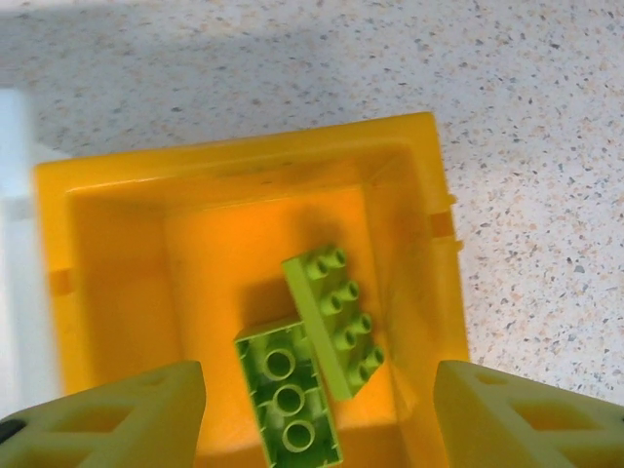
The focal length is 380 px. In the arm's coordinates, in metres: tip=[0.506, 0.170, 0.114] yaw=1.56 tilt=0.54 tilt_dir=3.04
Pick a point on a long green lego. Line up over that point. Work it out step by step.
Long green lego: pixel (326, 296)
Going straight down, the gripper lands at: (310, 333)
Error right in the image ~ 0.007 m
Error up in the image ~ 0.015 m
Image right, in the arm's axes = (cos(yaw), sin(yaw)) = (cos(1.56), sin(1.56)) = (0.011, 1.000)
Image up, in the arm's axes = (-sin(yaw), cos(yaw)) = (-1.000, 0.011)
Move = error right * image right + error up * image up = 0.007 * (0.011, 1.000) + 0.015 * (-1.000, 0.011) = (-0.015, 0.007) m
New position = tip + move = (0.506, 0.170) + (-0.015, 0.007) = (0.491, 0.177) m
Length of the move = sqrt((-0.015)**2 + 0.007**2) = 0.017 m
Lined up before moving (within 0.02 m)? 0.017 < 0.02, so yes
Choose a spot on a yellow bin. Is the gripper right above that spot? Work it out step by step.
Yellow bin: pixel (168, 241)
Going straight down, the gripper lands at: (310, 333)
Error right in the image ~ -0.066 m
Error up in the image ~ 0.040 m
Image right, in the arm's axes = (cos(yaw), sin(yaw)) = (cos(1.56), sin(1.56)) = (0.011, 1.000)
Image up, in the arm's axes = (-sin(yaw), cos(yaw)) = (-1.000, 0.011)
Move = error right * image right + error up * image up = -0.066 * (0.011, 1.000) + 0.040 * (-1.000, 0.011) = (-0.041, -0.066) m
New position = tip + move = (0.506, 0.170) + (-0.041, -0.066) = (0.465, 0.104) m
Length of the move = sqrt((-0.041)**2 + (-0.066)**2) = 0.078 m
Lined up (within 0.02 m)? 0.078 >= 0.02, so no
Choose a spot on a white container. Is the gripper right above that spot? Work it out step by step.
White container: pixel (29, 361)
Going straight down, the gripper lands at: (310, 333)
Error right in the image ~ -0.134 m
Error up in the image ~ -0.016 m
Image right, in the arm's axes = (cos(yaw), sin(yaw)) = (cos(1.56), sin(1.56)) = (0.011, 1.000)
Image up, in the arm's axes = (-sin(yaw), cos(yaw)) = (-1.000, 0.011)
Move = error right * image right + error up * image up = -0.134 * (0.011, 1.000) + (-0.016) * (-1.000, 0.011) = (0.015, -0.134) m
New position = tip + move = (0.506, 0.170) + (0.015, -0.134) = (0.521, 0.036) m
Length of the move = sqrt(0.015**2 + (-0.134)**2) = 0.135 m
Lined up (within 0.02 m)? 0.135 >= 0.02, so no
